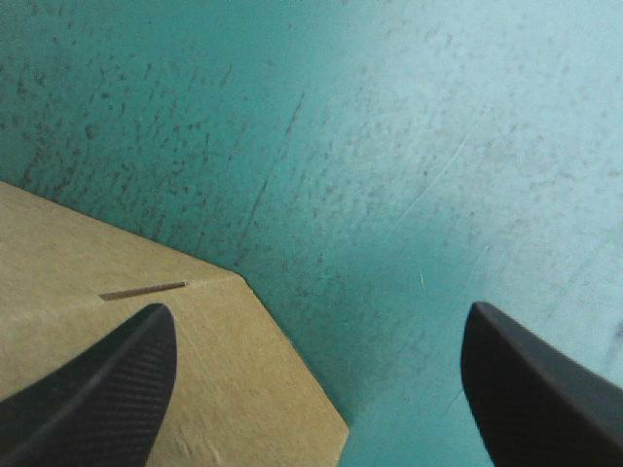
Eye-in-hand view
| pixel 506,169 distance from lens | 243 mm. |
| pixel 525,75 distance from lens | 242 mm. |
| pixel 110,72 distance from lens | 296 mm. |
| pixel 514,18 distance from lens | 243 mm. |
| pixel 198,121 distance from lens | 283 mm. |
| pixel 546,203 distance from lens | 239 mm. |
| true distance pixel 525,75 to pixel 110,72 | 236 mm. |
